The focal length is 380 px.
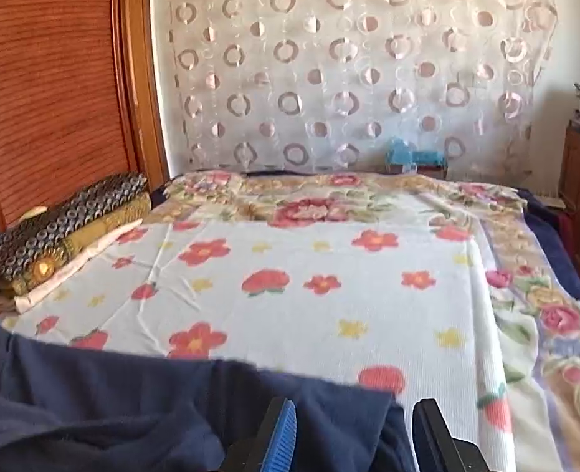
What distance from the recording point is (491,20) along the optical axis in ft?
5.279

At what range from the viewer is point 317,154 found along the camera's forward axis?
222.2 centimetres

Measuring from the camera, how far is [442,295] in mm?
332

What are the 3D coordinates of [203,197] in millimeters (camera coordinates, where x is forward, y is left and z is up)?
(1476, 336, 156)

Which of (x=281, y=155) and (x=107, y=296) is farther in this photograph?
(x=281, y=155)

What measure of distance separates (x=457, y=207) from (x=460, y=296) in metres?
0.957

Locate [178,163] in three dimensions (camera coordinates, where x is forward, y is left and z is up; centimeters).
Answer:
(250.9, 75.3, 50.7)

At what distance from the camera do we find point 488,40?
5.437 feet

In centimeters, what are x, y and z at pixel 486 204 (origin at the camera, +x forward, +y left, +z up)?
(119.8, -65.6, 12.8)

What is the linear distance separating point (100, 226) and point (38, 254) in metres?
0.113

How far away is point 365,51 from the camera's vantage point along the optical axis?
1.912m

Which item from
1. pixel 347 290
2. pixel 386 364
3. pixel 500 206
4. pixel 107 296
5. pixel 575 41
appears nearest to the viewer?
pixel 386 364

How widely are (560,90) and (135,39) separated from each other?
7.941ft

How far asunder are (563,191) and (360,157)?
117.3cm

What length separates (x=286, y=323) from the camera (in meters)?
0.323

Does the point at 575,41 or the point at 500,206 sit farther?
the point at 575,41

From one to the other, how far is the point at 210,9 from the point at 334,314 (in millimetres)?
2302

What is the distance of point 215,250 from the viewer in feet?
1.565

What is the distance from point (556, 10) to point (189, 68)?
2.121m

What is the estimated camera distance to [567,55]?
1.538 metres

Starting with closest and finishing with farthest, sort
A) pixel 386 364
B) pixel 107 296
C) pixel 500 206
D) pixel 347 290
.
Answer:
pixel 386 364 < pixel 347 290 < pixel 107 296 < pixel 500 206

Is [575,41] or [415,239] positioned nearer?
[415,239]

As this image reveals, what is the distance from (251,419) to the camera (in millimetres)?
208
